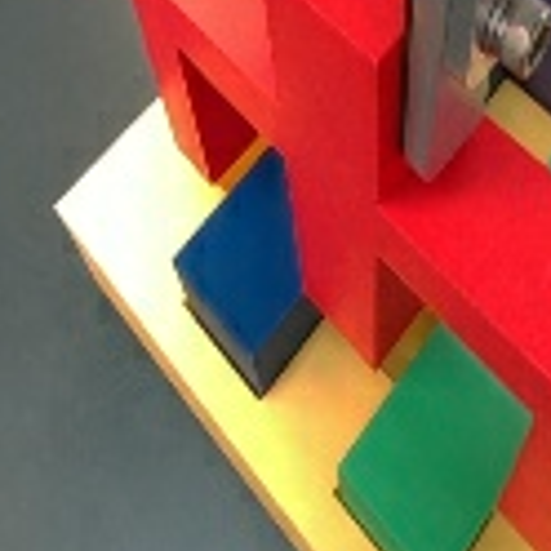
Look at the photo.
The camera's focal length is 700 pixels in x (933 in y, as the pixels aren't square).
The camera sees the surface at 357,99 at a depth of 5 inches.
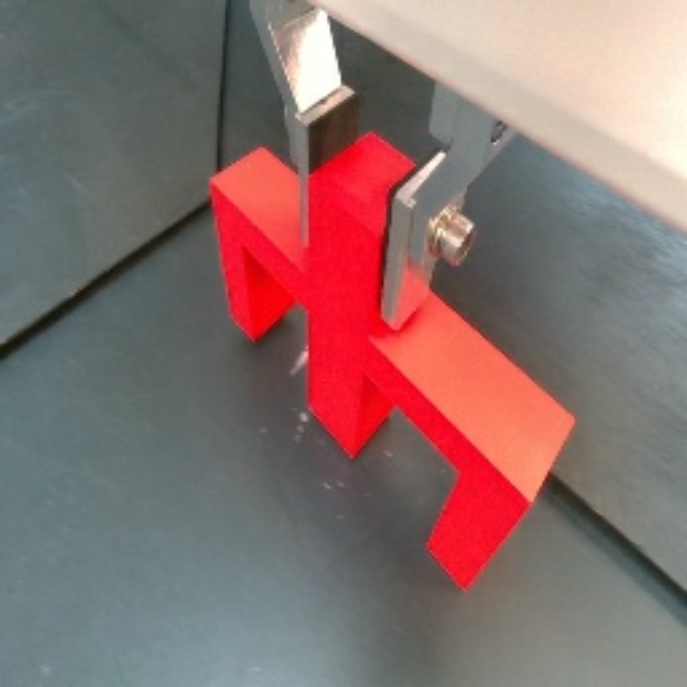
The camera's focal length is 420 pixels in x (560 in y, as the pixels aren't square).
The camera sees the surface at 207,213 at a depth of 12 inches.
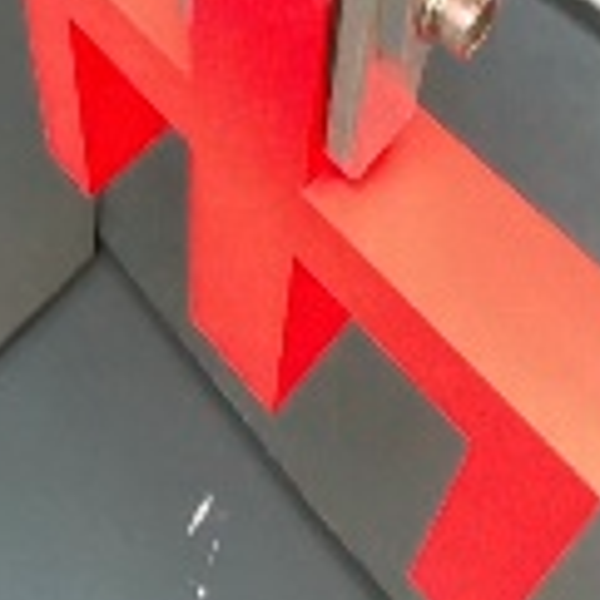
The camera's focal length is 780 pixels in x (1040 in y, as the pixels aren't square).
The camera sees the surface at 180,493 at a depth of 15 inches.
